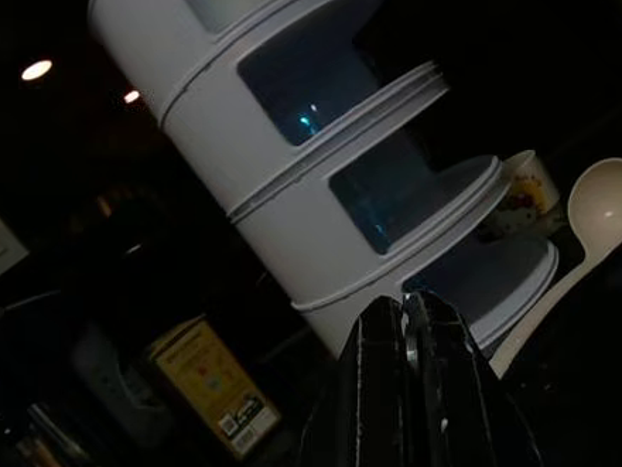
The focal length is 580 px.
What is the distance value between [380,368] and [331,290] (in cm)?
41.9

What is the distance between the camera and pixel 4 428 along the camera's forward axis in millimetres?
447

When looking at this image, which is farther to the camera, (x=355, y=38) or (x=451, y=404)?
(x=355, y=38)

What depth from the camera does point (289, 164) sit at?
0.452m

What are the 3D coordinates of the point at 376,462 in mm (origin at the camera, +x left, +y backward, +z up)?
(-8, -64, -26)

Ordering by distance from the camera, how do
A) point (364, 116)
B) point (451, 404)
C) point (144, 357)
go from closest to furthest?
point (451, 404)
point (364, 116)
point (144, 357)

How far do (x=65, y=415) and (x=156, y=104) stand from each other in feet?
0.887

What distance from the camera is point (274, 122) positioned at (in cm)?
46.6

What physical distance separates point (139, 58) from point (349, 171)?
197 millimetres

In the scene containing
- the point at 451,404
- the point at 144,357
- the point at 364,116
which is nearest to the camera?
the point at 451,404

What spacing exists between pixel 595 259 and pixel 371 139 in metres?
0.225

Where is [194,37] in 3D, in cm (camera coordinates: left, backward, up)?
(9.0, -45.7, 15.3)

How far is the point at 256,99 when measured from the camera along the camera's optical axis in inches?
18.07

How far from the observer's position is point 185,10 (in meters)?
0.458

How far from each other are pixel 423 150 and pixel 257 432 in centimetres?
35.9

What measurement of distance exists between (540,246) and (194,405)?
1.270ft

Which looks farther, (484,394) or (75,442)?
(75,442)

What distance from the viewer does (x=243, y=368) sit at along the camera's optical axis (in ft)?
2.103

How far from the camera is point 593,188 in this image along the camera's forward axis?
514mm

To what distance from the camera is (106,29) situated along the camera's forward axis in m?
0.492

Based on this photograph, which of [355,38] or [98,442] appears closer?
[98,442]

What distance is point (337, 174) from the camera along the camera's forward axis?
0.468 metres

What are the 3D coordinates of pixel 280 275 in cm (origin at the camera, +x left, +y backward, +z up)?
(2.7, -52.7, -3.8)
